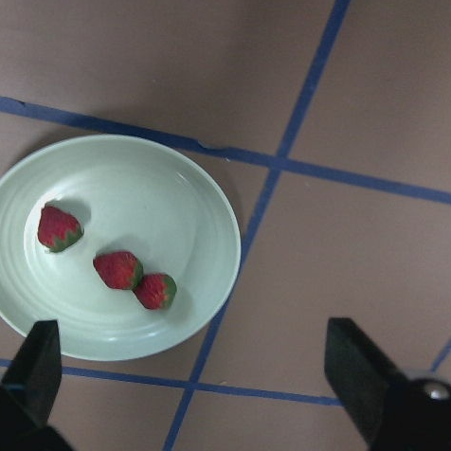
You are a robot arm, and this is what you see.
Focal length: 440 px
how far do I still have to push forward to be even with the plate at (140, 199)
18.1cm
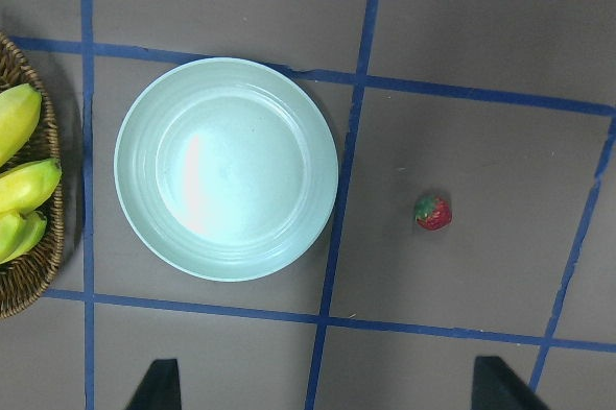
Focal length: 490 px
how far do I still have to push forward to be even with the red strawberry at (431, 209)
29.4cm
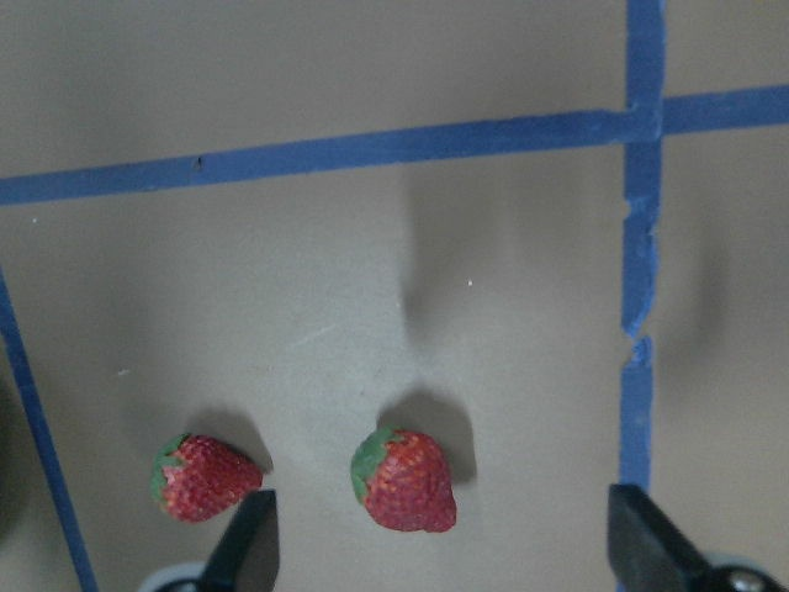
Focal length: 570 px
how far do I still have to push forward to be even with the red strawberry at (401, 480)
1.9cm
